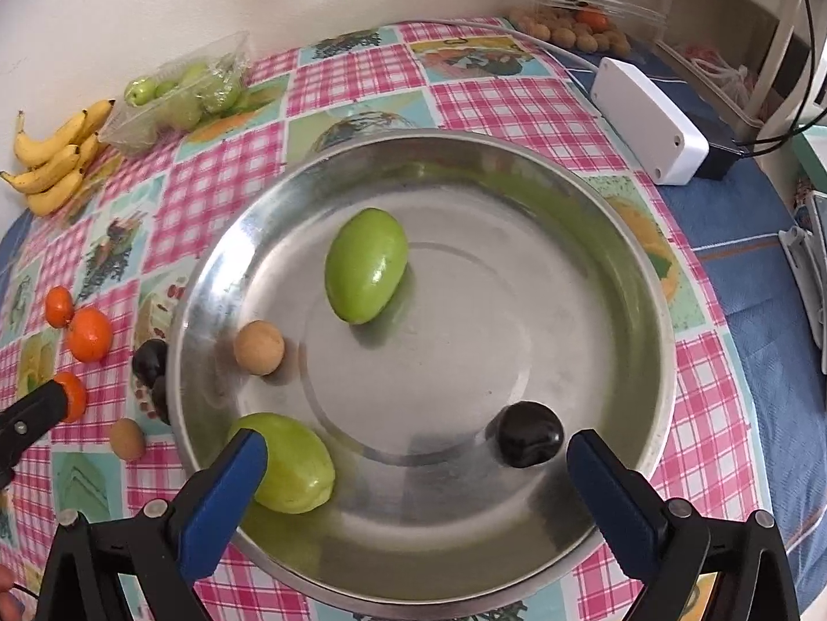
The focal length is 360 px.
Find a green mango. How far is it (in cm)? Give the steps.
Pixel: (365, 259)
Edge pixels: (338, 317), (389, 214)
Span in the image = sqrt((389 - 338)^2 + (317 - 214)^2) = 115 px
Actual span ≈ 5.3 cm
Depth = focal length * actual span / span in the image = 360 * 5.3 / 115 = 16.6 cm
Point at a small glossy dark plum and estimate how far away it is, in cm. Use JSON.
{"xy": [159, 393], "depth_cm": 15.4}
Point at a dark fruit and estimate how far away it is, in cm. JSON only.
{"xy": [530, 435], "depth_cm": 12.8}
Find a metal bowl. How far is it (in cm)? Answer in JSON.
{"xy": [527, 294], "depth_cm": 17.4}
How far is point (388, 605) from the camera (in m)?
0.099
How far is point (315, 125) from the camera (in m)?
0.244
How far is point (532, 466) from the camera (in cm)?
14.3
